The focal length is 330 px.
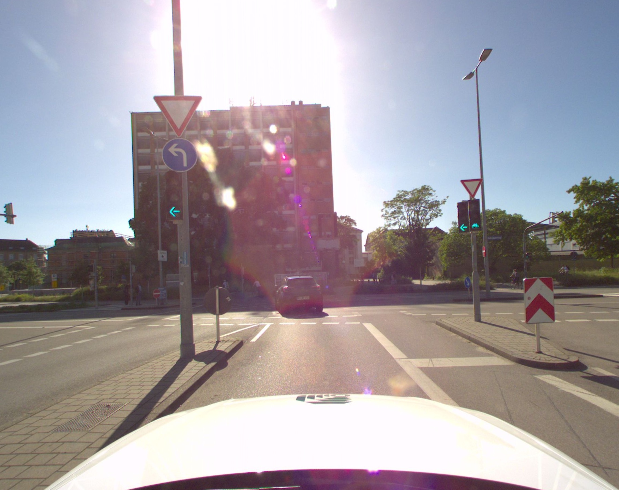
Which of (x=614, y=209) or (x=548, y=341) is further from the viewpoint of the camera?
(x=614, y=209)

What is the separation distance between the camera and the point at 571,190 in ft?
140

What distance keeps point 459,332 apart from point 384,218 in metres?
57.8

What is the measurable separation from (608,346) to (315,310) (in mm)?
9791

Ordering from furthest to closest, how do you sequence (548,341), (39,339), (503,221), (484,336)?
1. (503,221)
2. (39,339)
3. (484,336)
4. (548,341)

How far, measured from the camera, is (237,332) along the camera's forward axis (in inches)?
349

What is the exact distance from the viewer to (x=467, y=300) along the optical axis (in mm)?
16505

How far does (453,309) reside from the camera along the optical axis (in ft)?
40.5

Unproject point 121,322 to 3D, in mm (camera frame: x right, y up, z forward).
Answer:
(-7396, -3045, 13065)

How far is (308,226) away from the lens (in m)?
72.1

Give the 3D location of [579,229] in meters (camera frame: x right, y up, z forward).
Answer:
(31.96, 1.69, 38.38)

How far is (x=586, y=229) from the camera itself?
3835 centimetres

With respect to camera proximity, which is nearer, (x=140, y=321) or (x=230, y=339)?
(x=230, y=339)

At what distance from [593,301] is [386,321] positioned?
406 inches

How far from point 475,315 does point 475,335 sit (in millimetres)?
3868

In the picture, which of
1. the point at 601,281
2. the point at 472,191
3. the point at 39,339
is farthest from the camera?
the point at 601,281

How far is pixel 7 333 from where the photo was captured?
11717 mm

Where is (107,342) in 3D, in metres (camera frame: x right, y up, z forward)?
(-5.17, -2.47, 8.47)

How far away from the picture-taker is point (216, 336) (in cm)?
767

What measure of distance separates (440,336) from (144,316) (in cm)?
1337

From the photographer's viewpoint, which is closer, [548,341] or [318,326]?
[548,341]

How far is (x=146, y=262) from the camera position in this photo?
127 feet

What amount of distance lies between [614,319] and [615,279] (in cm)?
2668
